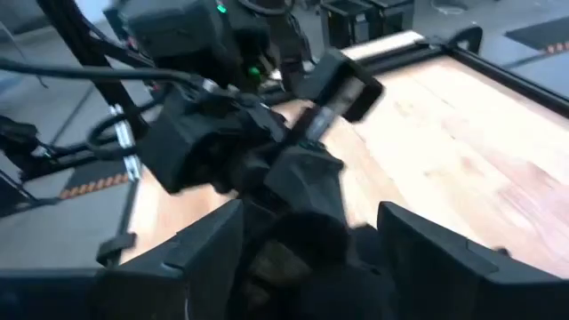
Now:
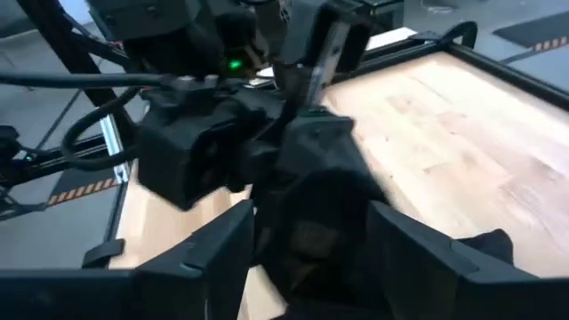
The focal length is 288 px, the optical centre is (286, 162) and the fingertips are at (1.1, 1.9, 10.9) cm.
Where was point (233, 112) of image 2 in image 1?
[242, 123]
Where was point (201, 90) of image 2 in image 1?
[221, 96]
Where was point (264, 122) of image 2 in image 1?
[267, 140]
